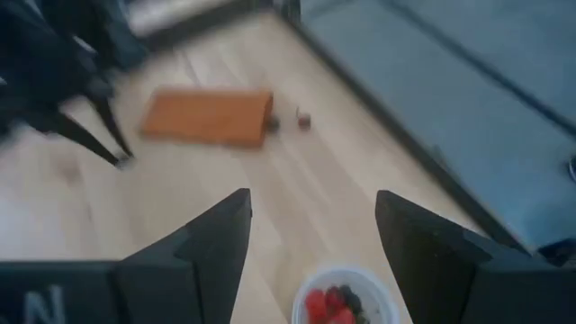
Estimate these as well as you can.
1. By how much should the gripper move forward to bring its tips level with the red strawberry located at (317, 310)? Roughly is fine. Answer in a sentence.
Moving straight along its axis, the tool tip reaches the level of the red strawberry located at (317, 310) after 149 millimetres.
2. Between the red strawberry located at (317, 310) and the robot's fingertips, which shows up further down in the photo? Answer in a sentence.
The red strawberry located at (317, 310) is further down in the photo.
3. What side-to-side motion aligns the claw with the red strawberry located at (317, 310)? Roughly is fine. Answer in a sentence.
The left/right displacement of the red strawberry located at (317, 310) relative to the tool tip is 22 millimetres to the right.
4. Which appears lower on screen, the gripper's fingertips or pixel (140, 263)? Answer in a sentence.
In the image, pixel (140, 263) appears lower than the gripper's fingertips.
